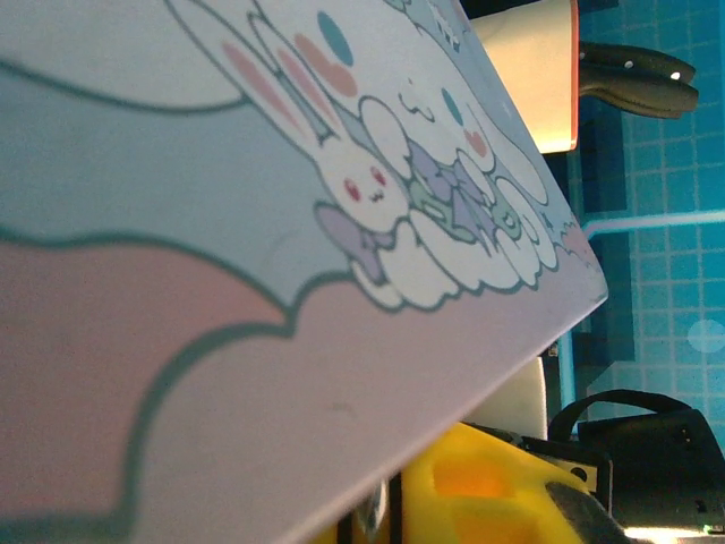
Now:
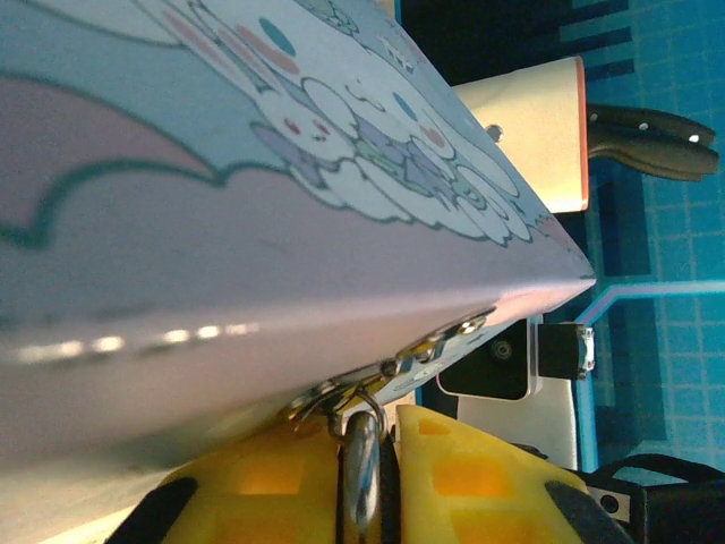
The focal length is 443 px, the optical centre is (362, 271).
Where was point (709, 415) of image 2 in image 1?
[673, 335]
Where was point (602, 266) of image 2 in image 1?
[581, 203]
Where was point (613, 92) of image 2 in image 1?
[596, 26]
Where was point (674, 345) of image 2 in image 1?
[645, 274]
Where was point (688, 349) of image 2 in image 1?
[657, 278]
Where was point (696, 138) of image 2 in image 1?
[677, 76]
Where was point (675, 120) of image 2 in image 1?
[659, 58]
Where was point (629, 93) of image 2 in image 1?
[612, 28]
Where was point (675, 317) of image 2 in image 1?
[647, 249]
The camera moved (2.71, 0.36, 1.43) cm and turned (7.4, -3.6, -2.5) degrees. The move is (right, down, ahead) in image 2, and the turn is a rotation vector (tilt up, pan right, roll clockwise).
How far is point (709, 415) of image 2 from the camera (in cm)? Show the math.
In image 1: (673, 335)
Lens distortion: small
With the camera's turn undone = (673, 335) rotated by (-7.4, 3.6, 2.5) degrees = (722, 415)
Parallax in x = 722 - 709 = 13 px
Pixels from centre = 722 - 362 = 360 px
Depth = (focal length * move right - pixels from centre * move ahead) / parallax = (443 * 2.71 - 360 * 1.43) / 13 = (1200.53 - 514.8) / 13 = 685.73 / 13 = 52.7 cm
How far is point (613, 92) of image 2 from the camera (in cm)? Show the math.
In image 1: (596, 26)
Lens distortion: small
With the camera's turn undone = (596, 26) rotated by (-7.4, 3.6, 2.5) degrees = (627, 99)
Parallax in x = 627 - 613 = 14 px
Pixels from centre = 627 - 362 = 265 px
Depth = (focal length * move right - pixels from centre * move ahead) / parallax = (443 * 2.71 - 265 * 1.43) / 14 = (1200.53 - 378.95) / 14 = 821.58 / 14 = 58.7 cm
